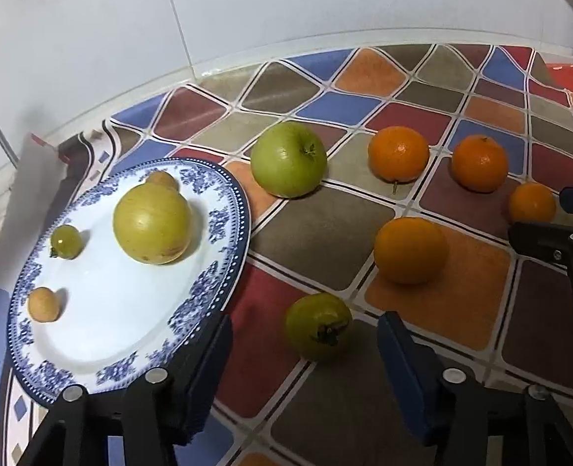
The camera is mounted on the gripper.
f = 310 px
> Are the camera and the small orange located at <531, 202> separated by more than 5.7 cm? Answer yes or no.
Yes
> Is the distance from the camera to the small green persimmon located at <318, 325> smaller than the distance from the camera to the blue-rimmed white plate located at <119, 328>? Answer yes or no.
Yes
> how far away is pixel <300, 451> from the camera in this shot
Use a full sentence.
Pixel <300, 451> lies at roughly 10.1 cm from the camera.
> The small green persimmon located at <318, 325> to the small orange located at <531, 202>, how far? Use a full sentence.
As the crow flies, the small green persimmon located at <318, 325> to the small orange located at <531, 202> is 14.3 cm.
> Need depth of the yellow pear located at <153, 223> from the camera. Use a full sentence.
The camera is separated from the yellow pear located at <153, 223> by 15.7 cm.
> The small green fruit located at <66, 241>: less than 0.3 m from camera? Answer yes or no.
Yes
